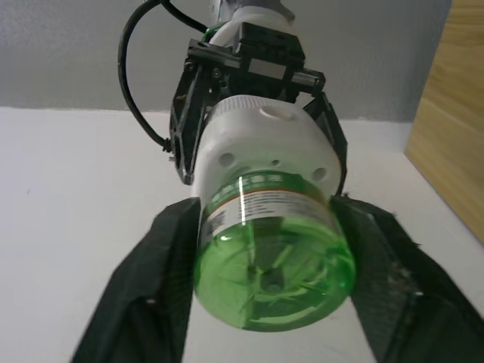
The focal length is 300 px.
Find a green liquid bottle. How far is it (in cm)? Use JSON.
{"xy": [274, 268], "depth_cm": 7.6}
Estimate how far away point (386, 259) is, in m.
0.065
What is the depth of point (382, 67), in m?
0.496
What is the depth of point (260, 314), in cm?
8.5
